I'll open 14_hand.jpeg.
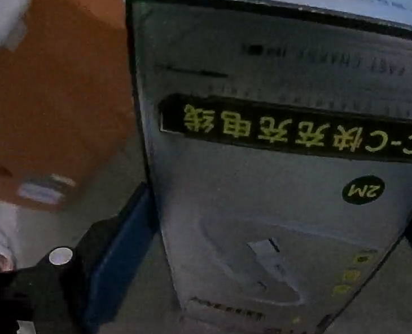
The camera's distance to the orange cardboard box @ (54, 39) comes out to 414 mm.
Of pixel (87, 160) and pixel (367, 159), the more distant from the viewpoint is pixel (87, 160).
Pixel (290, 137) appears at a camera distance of 76 mm.
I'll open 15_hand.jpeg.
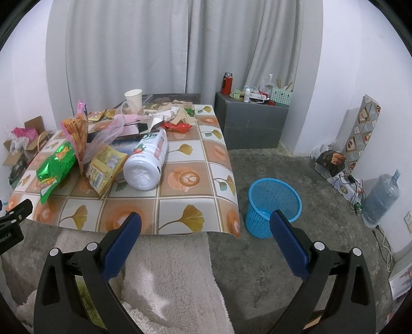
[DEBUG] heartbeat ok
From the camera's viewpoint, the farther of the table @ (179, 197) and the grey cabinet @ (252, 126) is the grey cabinet.
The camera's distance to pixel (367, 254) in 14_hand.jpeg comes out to 105 mm.
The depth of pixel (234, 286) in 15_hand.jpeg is 522 mm.
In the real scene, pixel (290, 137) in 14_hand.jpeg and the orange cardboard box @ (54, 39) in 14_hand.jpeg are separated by 434 mm, point to point.
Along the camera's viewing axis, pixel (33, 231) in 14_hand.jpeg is 916 mm out.
